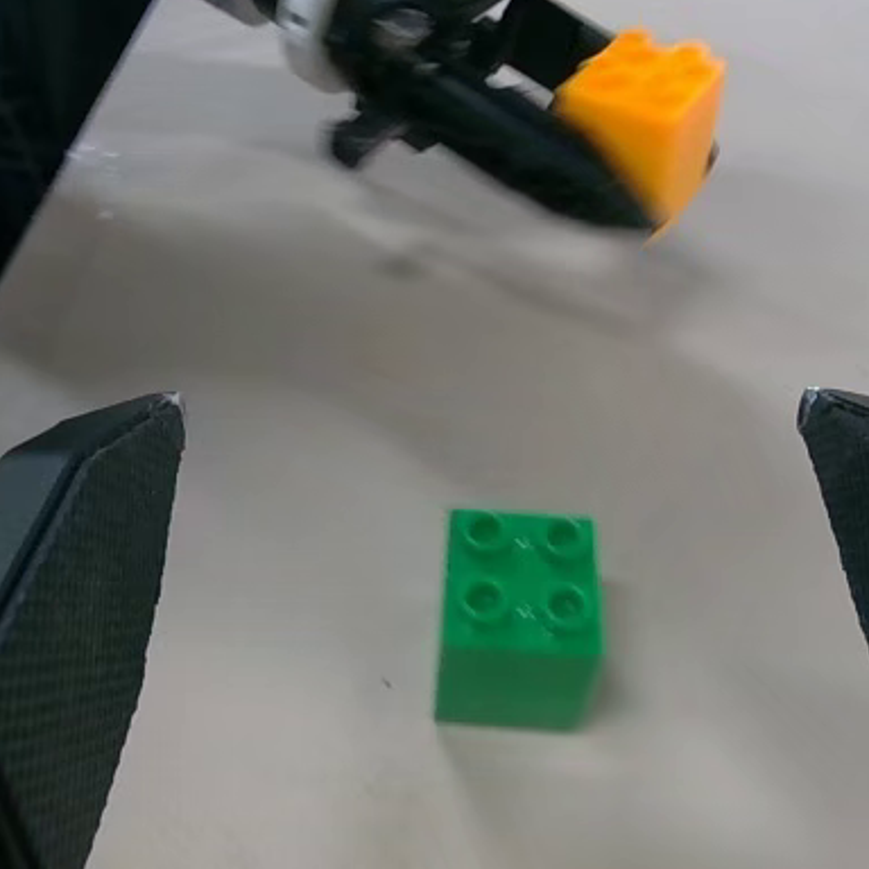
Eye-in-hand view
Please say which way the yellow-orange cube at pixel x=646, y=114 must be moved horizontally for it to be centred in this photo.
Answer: left
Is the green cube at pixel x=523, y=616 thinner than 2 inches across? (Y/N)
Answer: Y.
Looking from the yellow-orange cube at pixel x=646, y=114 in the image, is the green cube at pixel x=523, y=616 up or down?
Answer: down
